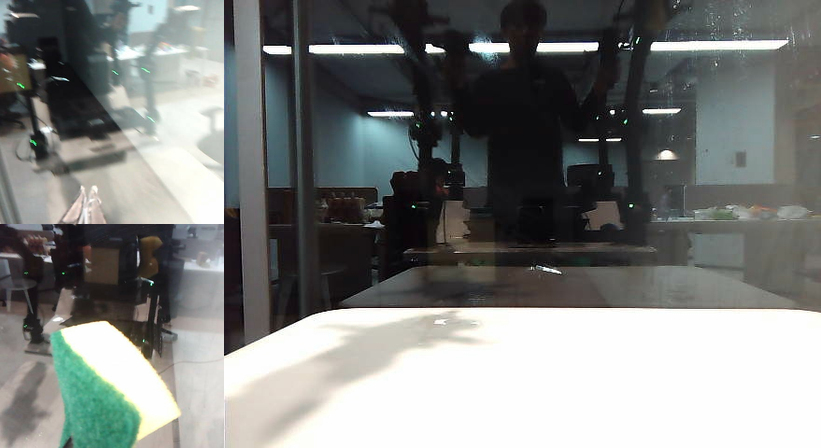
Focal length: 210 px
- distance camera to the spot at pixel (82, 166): 103.2 cm
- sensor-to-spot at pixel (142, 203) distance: 81.9 cm
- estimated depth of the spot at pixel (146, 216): 76.6 cm
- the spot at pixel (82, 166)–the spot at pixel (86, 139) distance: 21.5 cm
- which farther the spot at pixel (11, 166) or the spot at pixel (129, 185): the spot at pixel (11, 166)
